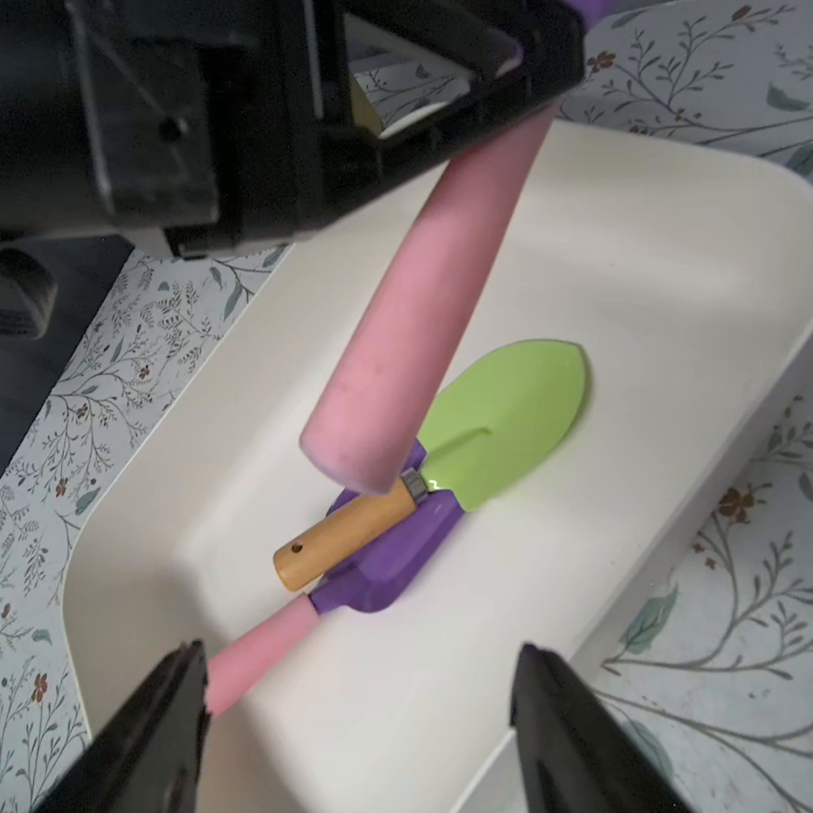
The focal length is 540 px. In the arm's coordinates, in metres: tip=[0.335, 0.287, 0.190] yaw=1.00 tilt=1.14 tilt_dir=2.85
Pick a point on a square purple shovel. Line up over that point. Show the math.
Square purple shovel: at (377, 565)
Going straight down, the gripper lands at: (588, 732)
Gap right in the picture ≈ -0.085 m
Gap up in the picture ≈ 0.068 m
Picture right, in the arm's axes = (cos(yaw), sin(yaw)) = (cos(1.00), sin(1.00)) = (0.540, 0.841)
Picture up, in the arm's axes = (-sin(yaw), cos(yaw)) = (-0.841, 0.540)
Move = gap right · picture right + gap up · picture up = -0.085 · (0.540, 0.841) + 0.068 · (-0.841, 0.540) = (-0.103, -0.035) m
Goal = tip + move = (0.335, 0.287) + (-0.103, -0.035) = (0.232, 0.252) m
Distance to move = √((-0.103)² + (-0.035)²) = 0.109 m
Already lined up (within 0.02 m)? 0.109 ≥ 0.02, so no
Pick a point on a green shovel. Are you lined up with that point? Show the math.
Green shovel: at (512, 414)
Going straight down, the gripper lands at: (588, 732)
Gap right in the picture ≈ -0.008 m
Gap up in the picture ≈ 0.134 m
Picture right, in the arm's axes = (cos(yaw), sin(yaw)) = (cos(1.00), sin(1.00)) = (0.540, 0.841)
Picture up, in the arm's axes = (-sin(yaw), cos(yaw)) = (-0.841, 0.540)
Move = gap right · picture right + gap up · picture up = -0.008 · (0.540, 0.841) + 0.134 · (-0.841, 0.540) = (-0.117, 0.066) m
Goal = tip + move = (0.335, 0.287) + (-0.117, 0.066) = (0.218, 0.353) m
Distance to move = √((-0.117)² + 0.066²) = 0.134 m
Lined up (within 0.02 m)? 0.134 ≥ 0.02, so no
